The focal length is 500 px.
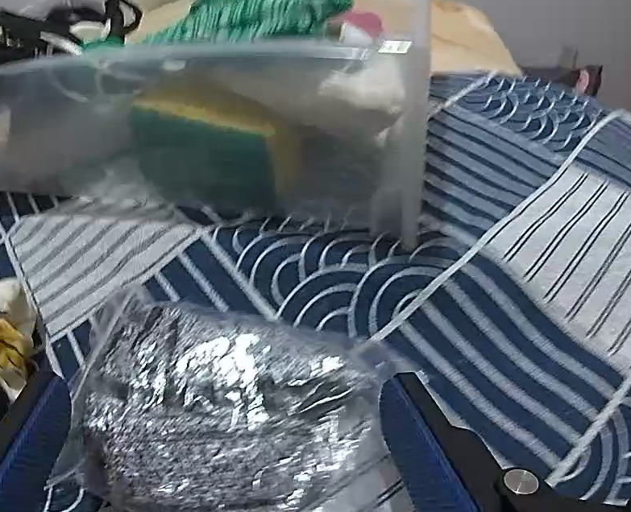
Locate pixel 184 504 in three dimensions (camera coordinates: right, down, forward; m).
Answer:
(-0.032, 0.066, 0.116)

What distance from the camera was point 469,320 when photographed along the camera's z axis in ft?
0.523

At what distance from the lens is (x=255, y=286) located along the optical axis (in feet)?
0.568

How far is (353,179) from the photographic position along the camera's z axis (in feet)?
0.557

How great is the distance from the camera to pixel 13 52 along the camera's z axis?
16.8cm

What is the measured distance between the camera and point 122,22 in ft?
0.776

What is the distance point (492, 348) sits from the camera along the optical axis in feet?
0.501

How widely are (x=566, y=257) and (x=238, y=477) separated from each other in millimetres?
134

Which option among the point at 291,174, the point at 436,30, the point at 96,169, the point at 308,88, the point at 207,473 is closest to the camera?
the point at 207,473

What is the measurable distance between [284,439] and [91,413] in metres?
0.055

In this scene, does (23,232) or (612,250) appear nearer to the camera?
(612,250)

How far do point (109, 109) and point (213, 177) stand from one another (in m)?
0.048

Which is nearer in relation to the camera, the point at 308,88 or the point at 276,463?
the point at 276,463

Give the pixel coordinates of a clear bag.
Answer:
(212, 414)

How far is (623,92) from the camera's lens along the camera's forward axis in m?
1.618

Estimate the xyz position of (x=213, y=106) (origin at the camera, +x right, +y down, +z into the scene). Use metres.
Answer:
(-0.033, -0.051, 0.161)

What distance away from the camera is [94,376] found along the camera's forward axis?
0.436 feet

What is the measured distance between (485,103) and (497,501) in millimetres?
217
